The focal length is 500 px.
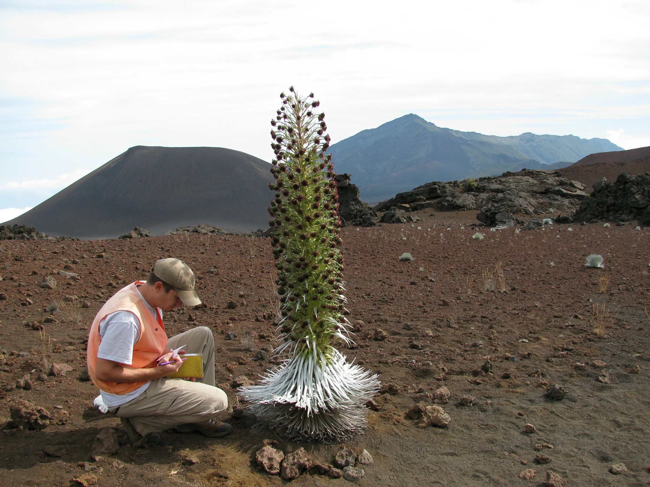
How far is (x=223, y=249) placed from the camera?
10.3 metres

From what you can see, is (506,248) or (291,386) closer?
(291,386)

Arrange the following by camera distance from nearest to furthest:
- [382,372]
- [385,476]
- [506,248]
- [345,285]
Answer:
[385,476] < [382,372] < [345,285] < [506,248]

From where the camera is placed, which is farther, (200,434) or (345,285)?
(345,285)

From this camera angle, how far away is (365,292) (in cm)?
698

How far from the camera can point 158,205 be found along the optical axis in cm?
1909

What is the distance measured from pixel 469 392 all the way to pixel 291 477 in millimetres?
1698

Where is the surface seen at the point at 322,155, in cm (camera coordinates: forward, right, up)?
(294, -1, 52)

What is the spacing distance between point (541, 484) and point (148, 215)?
1829 cm

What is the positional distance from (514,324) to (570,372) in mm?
1341

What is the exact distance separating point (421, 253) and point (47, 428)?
839 centimetres

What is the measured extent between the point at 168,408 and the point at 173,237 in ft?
30.1

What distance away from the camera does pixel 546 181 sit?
30109 mm

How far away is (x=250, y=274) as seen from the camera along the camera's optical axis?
8.02 metres

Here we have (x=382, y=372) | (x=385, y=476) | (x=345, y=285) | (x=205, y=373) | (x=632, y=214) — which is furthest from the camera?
(x=632, y=214)

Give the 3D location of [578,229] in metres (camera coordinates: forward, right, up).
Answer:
(15.63, 7.97, 0.45)

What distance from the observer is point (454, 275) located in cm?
820

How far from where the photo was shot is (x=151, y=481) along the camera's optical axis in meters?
2.53

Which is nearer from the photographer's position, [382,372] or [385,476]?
[385,476]

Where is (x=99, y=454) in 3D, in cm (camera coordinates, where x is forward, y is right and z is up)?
(274, -124, -116)

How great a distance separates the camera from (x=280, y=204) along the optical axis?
2.95 metres

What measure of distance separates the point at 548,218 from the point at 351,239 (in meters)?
9.26

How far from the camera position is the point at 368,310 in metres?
6.05
